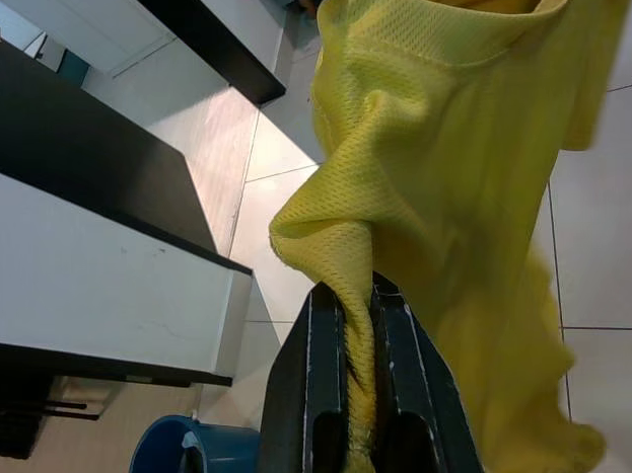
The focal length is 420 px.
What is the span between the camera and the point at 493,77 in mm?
136

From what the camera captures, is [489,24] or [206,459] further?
[206,459]

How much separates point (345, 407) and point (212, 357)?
1.246 meters

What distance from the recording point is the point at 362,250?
0.086 m

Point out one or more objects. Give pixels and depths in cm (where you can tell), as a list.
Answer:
- blue bucket (187, 452): 101.9 cm
- cloth (415, 198)

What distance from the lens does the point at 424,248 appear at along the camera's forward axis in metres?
0.114

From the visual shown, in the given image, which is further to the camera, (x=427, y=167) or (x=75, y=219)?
(x=75, y=219)

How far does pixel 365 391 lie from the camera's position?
0.245ft

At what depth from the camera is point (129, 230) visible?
1.044m

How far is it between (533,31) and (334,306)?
124 millimetres

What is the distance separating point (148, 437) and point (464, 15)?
3.777 feet

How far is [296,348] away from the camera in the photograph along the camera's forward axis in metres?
0.074

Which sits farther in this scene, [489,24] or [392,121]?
[489,24]

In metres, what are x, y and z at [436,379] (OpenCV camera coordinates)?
(0.021, 0.024, 0.070)

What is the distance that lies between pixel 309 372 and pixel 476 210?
11.3cm

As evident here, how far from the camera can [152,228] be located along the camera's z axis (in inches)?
43.18

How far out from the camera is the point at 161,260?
1112 millimetres

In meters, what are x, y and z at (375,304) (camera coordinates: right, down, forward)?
(0.012, 0.014, 0.083)
